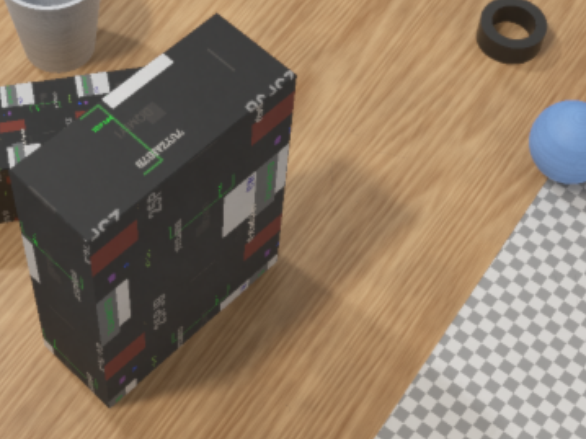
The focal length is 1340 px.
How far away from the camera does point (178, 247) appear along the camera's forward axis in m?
0.749

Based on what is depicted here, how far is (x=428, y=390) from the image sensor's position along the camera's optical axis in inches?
33.54

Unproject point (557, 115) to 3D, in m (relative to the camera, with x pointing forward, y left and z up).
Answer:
(0.905, -0.176, 0.070)

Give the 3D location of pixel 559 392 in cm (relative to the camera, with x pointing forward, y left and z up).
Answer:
(85.7, -16.6, -10.8)

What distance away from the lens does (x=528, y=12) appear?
39.23 inches

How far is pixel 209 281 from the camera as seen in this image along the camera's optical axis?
0.820 metres

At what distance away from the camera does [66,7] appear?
35.02 inches

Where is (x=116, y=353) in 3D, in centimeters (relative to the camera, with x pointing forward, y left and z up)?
(77.9, 10.2, -7.8)

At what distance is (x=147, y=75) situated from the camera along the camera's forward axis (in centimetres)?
71.4

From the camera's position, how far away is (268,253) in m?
0.870

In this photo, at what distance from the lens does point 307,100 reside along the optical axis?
3.164 ft

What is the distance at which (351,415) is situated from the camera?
0.839 metres
